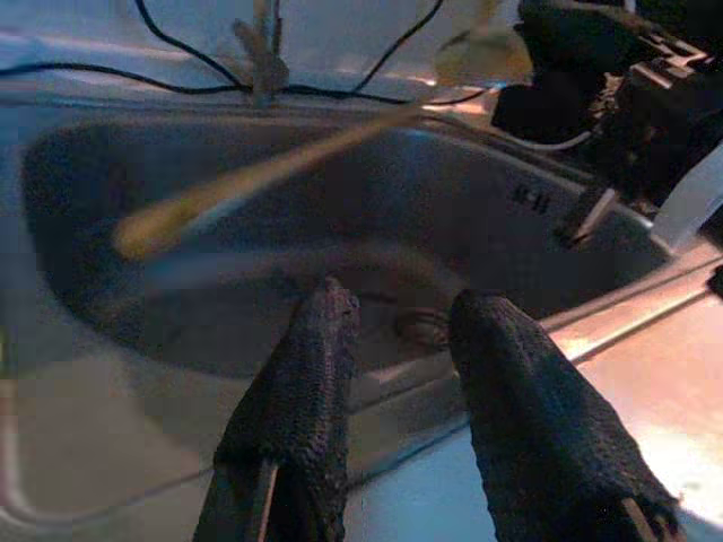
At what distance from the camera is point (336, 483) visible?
2.48 inches

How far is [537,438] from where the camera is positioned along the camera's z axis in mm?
63

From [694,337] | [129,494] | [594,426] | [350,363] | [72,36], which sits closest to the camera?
[594,426]

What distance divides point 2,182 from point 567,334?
1.063ft

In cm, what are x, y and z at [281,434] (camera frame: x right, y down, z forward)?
(-1.1, 2.1, 6.1)

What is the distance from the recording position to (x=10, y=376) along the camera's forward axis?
14.6 centimetres

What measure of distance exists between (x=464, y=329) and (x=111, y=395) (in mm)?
120

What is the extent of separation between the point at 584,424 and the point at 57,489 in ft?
0.408

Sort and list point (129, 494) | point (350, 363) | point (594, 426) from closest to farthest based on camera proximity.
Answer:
point (594, 426), point (350, 363), point (129, 494)

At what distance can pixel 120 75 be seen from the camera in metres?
0.450

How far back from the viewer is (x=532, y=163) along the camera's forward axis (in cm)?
52.9

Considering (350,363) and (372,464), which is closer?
(350,363)

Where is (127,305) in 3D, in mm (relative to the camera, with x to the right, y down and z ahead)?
(-225, 28, 433)

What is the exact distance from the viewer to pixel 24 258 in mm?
209

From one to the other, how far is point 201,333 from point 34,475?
1.108ft

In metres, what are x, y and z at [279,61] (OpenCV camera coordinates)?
(-0.087, -0.220, 0.465)

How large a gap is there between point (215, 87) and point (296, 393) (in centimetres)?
52.0

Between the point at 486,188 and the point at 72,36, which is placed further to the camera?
the point at 486,188

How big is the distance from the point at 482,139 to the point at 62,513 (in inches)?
22.19

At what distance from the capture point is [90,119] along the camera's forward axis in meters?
0.385

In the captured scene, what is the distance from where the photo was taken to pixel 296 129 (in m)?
0.508

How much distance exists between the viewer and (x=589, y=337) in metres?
0.227

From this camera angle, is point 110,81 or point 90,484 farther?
point 110,81
